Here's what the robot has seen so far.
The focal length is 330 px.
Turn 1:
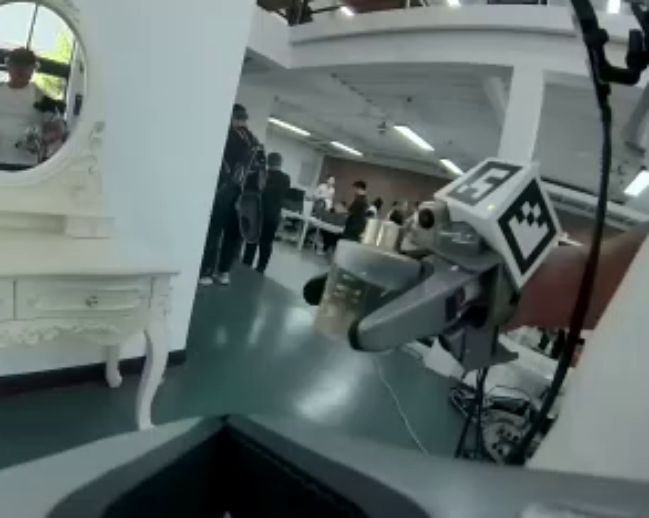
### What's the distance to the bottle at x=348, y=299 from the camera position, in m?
0.26

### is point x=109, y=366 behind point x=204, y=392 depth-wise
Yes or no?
no

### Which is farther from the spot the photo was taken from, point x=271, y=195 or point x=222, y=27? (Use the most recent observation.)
point x=271, y=195

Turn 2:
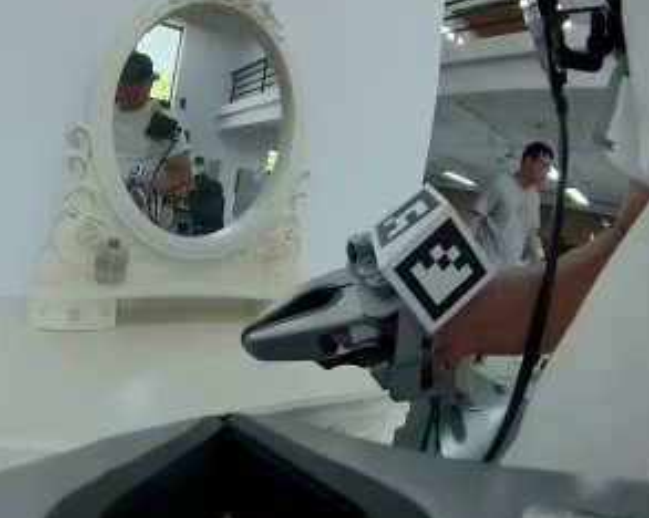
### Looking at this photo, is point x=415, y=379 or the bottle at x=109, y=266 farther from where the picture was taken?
bottle at x=109, y=266

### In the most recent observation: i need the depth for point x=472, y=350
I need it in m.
0.29

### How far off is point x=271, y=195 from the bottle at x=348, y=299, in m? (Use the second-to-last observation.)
3.77

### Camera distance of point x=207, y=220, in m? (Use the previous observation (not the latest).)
1.64

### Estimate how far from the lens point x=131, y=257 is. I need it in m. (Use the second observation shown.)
0.60

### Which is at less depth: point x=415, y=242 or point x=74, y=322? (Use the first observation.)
point x=415, y=242

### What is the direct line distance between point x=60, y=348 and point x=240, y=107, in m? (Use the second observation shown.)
0.65

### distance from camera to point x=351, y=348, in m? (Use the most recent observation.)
0.27

